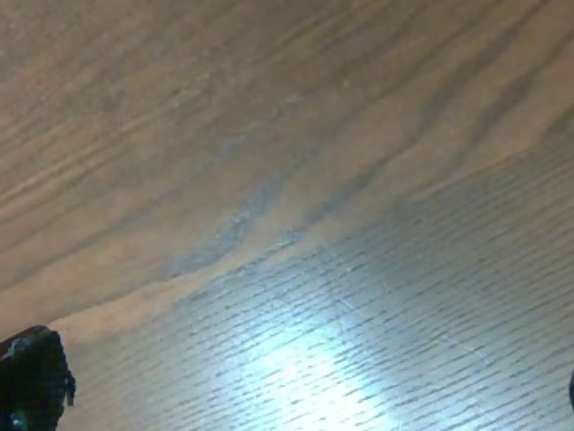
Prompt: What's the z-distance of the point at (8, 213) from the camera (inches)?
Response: Approx. 10.4 in

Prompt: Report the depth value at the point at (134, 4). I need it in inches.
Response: Approx. 9.2 in

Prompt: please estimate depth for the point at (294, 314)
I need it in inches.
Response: Approx. 10.2 in

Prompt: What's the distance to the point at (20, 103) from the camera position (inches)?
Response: Approx. 9.8 in

